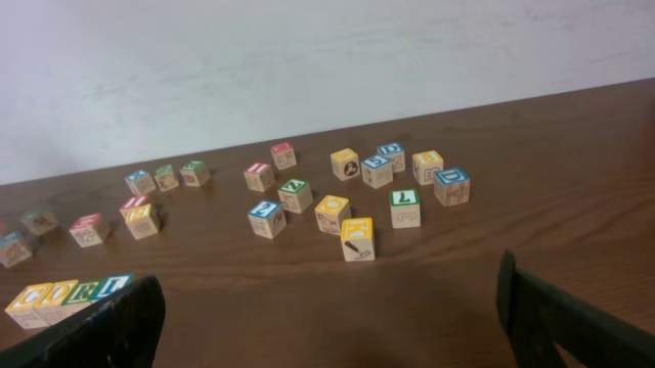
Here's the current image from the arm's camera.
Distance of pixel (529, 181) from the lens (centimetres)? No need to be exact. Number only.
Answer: 39
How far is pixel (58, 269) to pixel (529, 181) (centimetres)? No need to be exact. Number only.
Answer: 59
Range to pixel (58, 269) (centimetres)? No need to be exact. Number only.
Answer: 41
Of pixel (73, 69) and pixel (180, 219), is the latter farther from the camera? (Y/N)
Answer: N.
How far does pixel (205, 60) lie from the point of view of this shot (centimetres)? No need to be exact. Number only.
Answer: 56
